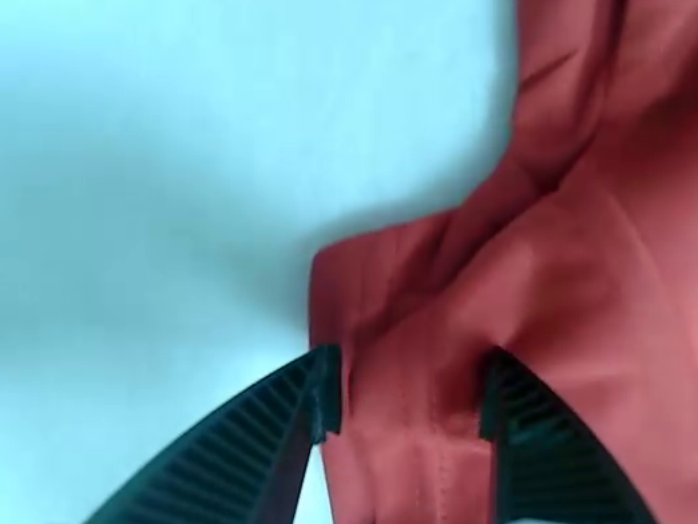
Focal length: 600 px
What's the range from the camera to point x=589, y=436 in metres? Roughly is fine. 0.10 m
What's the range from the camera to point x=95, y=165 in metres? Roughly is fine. 0.12 m
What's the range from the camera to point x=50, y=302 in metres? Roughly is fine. 0.12 m
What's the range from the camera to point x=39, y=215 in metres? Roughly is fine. 0.12 m
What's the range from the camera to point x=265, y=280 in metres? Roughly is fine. 0.12 m
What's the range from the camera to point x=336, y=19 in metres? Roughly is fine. 0.11 m
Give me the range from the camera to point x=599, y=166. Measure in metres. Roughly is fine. 0.12 m
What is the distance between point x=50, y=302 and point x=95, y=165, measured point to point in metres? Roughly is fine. 0.03 m
